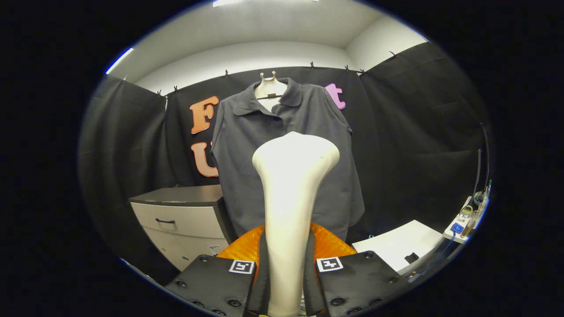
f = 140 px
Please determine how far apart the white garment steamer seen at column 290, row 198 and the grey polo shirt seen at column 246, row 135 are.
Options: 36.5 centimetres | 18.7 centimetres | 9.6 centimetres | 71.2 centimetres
36.5 centimetres
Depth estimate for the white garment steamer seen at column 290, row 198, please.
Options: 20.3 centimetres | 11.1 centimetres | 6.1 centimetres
11.1 centimetres
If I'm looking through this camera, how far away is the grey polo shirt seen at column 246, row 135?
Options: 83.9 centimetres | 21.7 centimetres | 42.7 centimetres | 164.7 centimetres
42.7 centimetres
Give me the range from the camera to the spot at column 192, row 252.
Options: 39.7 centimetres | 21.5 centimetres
39.7 centimetres
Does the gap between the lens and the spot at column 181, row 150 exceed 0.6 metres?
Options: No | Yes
Yes
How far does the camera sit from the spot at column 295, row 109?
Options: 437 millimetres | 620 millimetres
437 millimetres
